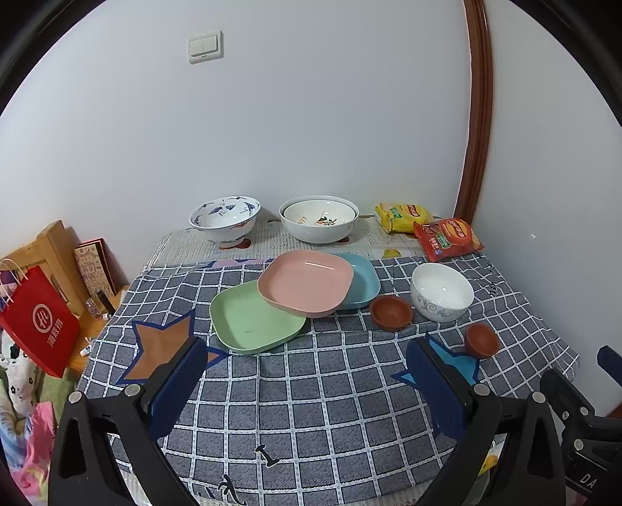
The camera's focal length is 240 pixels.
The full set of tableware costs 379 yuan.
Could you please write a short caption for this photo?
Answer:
Colourful dishes, bowls and snack packets sit on a chequered cloth in front of a robot's gripper.
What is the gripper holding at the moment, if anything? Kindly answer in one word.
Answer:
Nothing
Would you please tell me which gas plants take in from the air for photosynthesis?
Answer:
Carbon dioxide
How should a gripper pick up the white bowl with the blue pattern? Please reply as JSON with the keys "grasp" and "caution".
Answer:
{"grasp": "pinch the rim gently from above", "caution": "it may be breakable, so use light force and keep it level"}
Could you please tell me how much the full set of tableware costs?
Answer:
379 yuan
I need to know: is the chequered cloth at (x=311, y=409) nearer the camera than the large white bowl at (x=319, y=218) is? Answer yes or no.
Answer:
yes
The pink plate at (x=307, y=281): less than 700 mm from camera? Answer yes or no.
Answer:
yes
